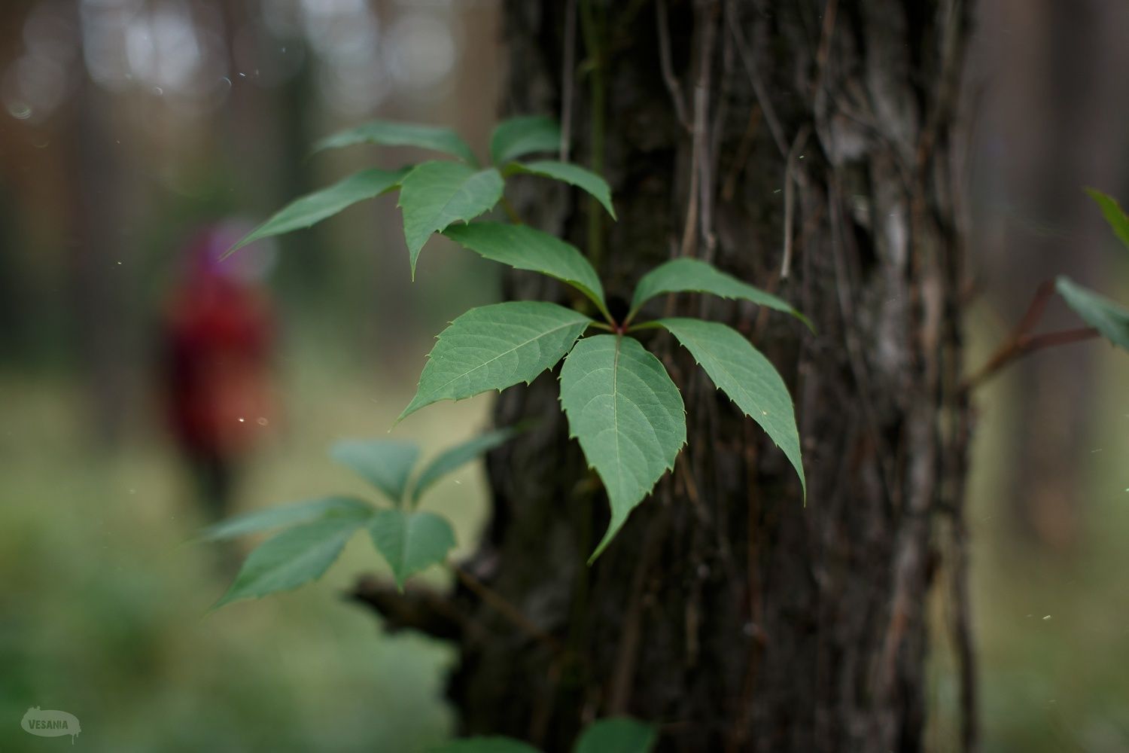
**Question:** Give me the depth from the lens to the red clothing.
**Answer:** 3.02m

